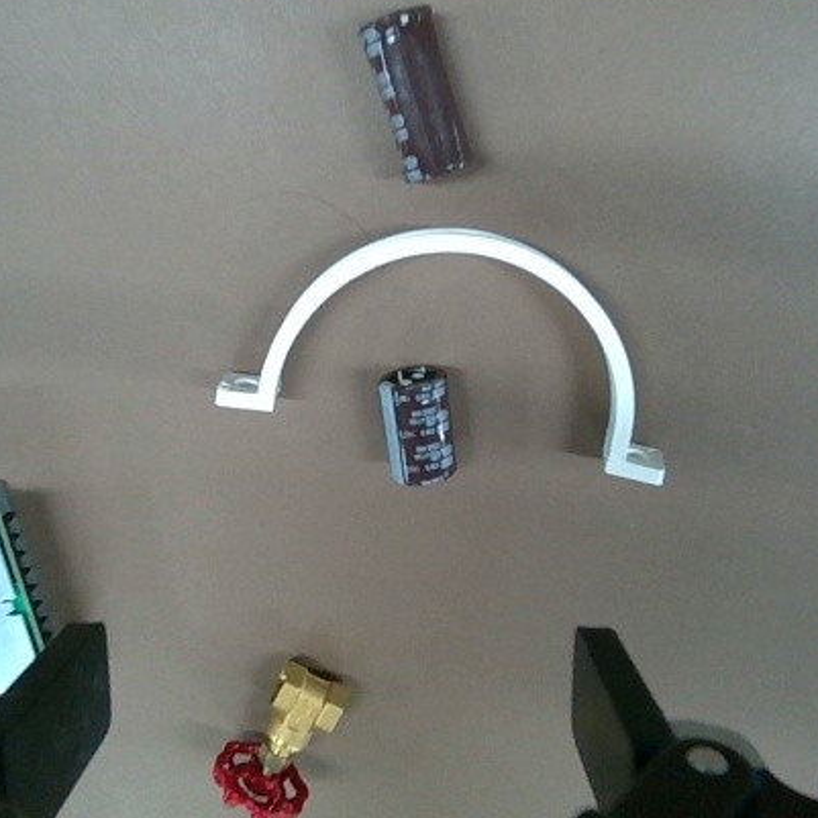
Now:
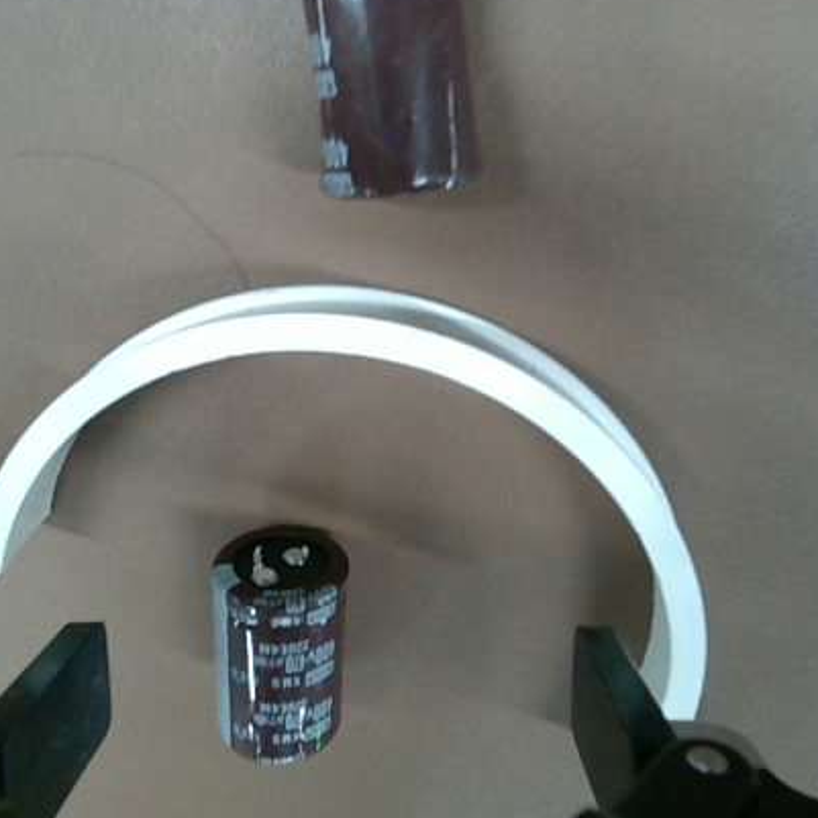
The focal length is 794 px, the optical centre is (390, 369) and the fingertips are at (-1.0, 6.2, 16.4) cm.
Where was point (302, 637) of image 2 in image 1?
[432, 405]
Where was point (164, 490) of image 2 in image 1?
[342, 361]
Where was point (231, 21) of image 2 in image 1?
[348, 117]
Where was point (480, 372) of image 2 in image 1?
[495, 248]
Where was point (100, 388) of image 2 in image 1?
[309, 302]
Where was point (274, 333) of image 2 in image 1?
[392, 251]
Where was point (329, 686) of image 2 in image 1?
[449, 437]
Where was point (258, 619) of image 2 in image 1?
[409, 397]
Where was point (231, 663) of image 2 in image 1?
[398, 429]
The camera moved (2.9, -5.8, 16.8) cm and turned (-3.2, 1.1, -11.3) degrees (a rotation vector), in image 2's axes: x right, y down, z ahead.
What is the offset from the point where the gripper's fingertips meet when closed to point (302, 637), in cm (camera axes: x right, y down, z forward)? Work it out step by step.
In image 1: (432, 405)
Lens distortion: small
Corrected for the turn = (432, 405) rotated by (3.2, -1.1, 11.3) degrees = (413, 367)
Parallax in y = 367 - 637 = -270 px
Pixels from centre = 367 - 369 = -2 px
Depth = (focal length * move down - pixels from centre * move ahead) / parallax = (794 * (-5.8) - (-2) * 16.8) / (-270) = (-4605.2 - (-33.6)) / (-270) = -4571.6 / (-270) = 16.9 cm
Right of the camera = (x - centre x) * depth / focal length = (302 - 390) * 16.9 / 794 = -1.9 cm
Down from the camera = (y - centre y) * depth / focal length = (637 - 369) * 16.9 / 794 = 5.7 cm
Offset = (right, down, depth) - fingertips = (-1.9, 5.7, 16.9) - (-1.0, 6.2, 16.4) = (-0.9, -0.5, 0.5) cm
Would the fingertips close on that exact spot? maybe
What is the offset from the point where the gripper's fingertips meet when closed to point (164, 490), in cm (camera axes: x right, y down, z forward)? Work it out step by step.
In image 1: (342, 361)
Lens distortion: small
Corrected for the turn = (342, 361) rotated by (3.2, -1.1, 11.3) degrees = (334, 306)
Parallax in y = 306 - 490 = -184 px
Pixels from centre = 306 - 369 = -63 px
Depth = (focal length * move down - pixels from centre * move ahead) / parallax = (794 * (-5.8) - (-63) * 16.8) / (-184) = (-4605.2 - (-1058.4)) / (-184) = -3546.8 / (-184) = 19.3 cm
Right of the camera = (x - centre x) * depth / focal length = (164 - 390) * 19.3 / 794 = -5.5 cm
Down from the camera = (y - centre y) * depth / focal length = (490 - 369) * 19.3 / 794 = 2.9 cm
Offset = (right, down, depth) - fingertips = (-5.5, 2.9, 19.3) - (-1.0, 6.2, 16.4) = (-4.5, -3.3, 2.9) cm
Would the fingertips close on that exact spot? no
